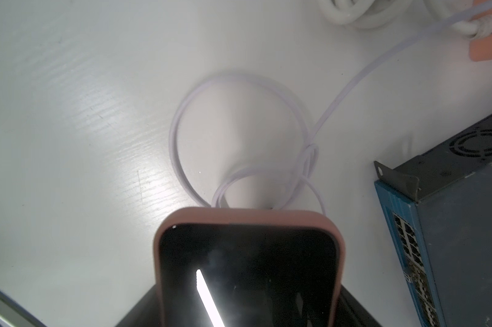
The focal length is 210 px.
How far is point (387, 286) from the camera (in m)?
0.255
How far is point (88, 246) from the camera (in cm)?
19.2
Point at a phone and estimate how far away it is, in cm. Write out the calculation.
Location: (249, 267)
Endpoints: (156, 283), (340, 283)
Size in the image = 340 − 156 = 184 px
Physical size ≈ 7.2 cm
Depth = focal length × physical size ÷ size in the image = 210 × 7.2 ÷ 184 = 8.2 cm
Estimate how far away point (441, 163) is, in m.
0.171
